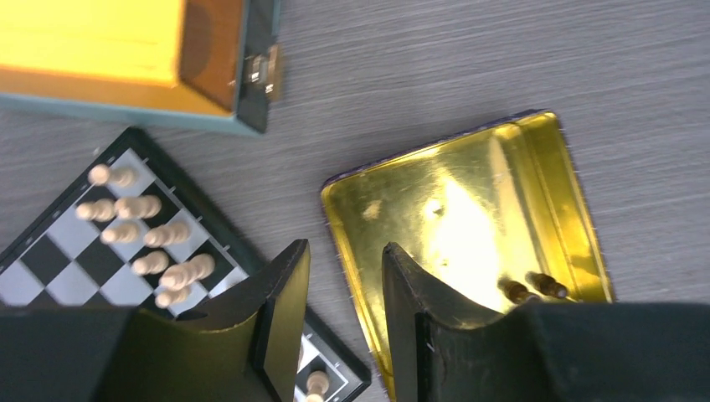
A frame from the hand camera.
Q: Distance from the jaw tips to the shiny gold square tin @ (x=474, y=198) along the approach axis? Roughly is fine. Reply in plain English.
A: 4 in in the pointing direction.
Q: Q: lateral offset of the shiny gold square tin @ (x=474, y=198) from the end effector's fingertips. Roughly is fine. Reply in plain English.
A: Should be 4 in to the right.
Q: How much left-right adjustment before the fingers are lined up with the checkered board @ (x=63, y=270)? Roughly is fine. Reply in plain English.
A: For the checkered board @ (x=63, y=270): 9 in to the left.
